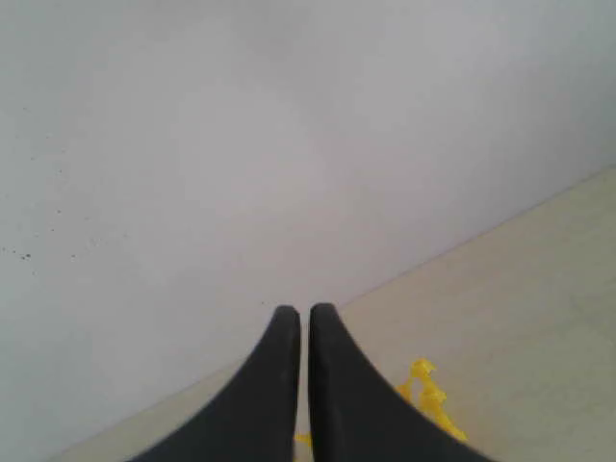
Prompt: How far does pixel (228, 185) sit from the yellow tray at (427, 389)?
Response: Somewhere around 39.9 centimeters.

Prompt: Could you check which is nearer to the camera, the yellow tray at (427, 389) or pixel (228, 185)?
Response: The yellow tray at (427, 389).

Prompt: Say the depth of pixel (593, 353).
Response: Around 39.3 centimeters.

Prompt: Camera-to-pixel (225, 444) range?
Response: Estimated at 6.2 centimeters.

